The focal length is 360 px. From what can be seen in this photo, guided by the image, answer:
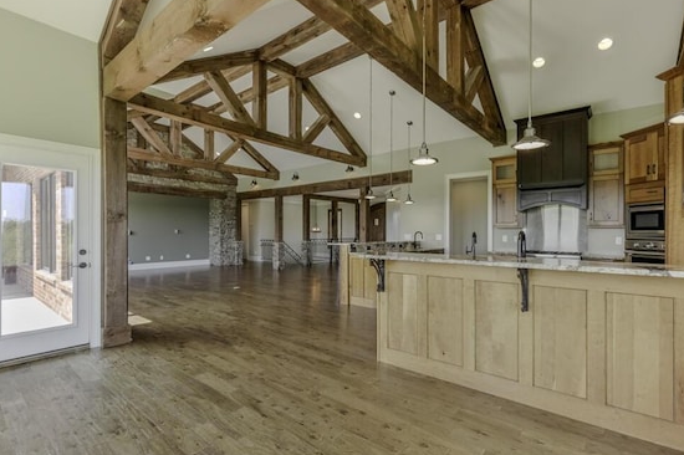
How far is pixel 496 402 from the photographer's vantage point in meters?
2.68

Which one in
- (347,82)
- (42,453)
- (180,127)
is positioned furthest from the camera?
(180,127)

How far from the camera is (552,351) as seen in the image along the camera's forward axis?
2560 mm

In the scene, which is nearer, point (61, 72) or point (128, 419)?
point (128, 419)

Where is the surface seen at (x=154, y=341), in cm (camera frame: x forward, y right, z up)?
(397, -211, -128)

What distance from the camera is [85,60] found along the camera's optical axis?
3.65m

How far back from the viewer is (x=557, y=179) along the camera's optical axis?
19.4 ft

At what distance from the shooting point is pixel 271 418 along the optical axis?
2395 millimetres

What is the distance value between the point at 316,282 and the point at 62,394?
604cm

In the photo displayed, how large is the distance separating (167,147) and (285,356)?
335 inches

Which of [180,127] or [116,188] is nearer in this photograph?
[116,188]

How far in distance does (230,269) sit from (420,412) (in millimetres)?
9967

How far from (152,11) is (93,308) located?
3.14m

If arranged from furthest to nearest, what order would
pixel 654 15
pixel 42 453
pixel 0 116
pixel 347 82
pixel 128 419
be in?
pixel 347 82
pixel 654 15
pixel 0 116
pixel 128 419
pixel 42 453

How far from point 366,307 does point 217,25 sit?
449cm

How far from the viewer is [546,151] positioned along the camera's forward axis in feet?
19.8

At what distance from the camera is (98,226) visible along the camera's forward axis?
3.72 m

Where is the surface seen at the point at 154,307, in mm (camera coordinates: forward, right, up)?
(5694, -3037, -1299)

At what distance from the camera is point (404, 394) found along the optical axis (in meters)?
2.76

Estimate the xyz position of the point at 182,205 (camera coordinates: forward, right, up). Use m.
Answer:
(12.73, -5.79, 0.79)

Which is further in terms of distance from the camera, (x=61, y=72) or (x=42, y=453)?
(x=61, y=72)

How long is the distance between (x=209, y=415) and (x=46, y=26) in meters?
3.92

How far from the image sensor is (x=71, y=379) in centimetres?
296
